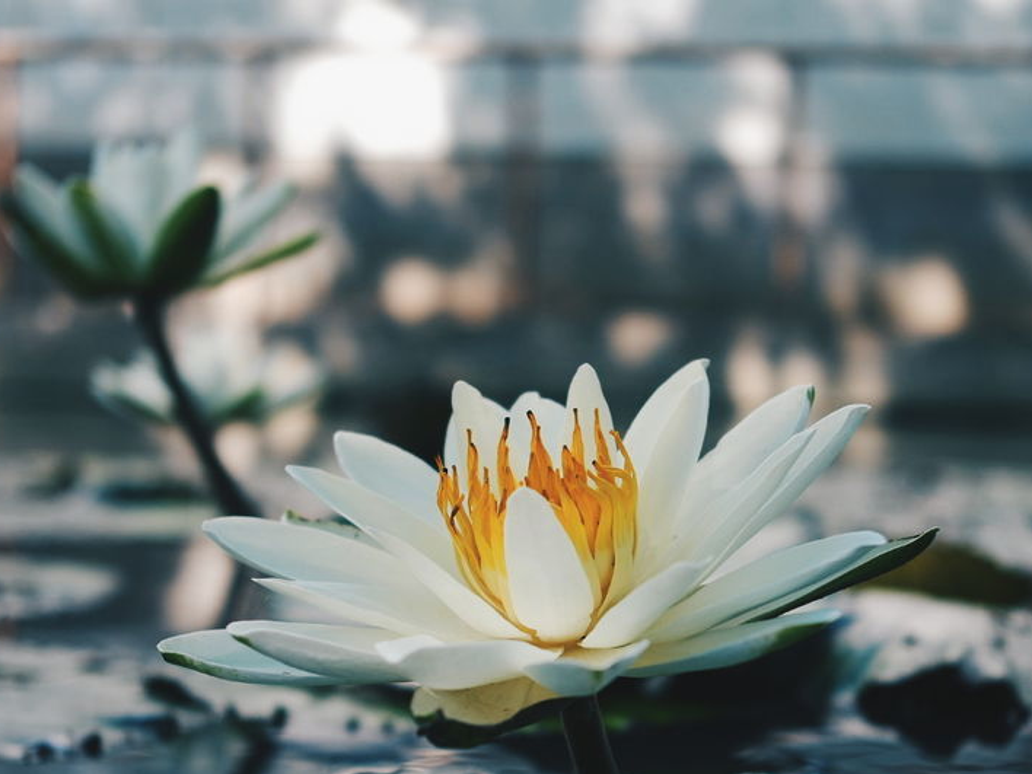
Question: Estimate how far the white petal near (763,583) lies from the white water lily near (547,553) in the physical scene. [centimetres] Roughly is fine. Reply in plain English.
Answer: I'd say 4 cm.

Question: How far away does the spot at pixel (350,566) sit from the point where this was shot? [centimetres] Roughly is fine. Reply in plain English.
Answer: The camera is 47 cm from the spot at pixel (350,566).

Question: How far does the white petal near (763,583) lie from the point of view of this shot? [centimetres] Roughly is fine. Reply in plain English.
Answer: I'd say 45 cm.

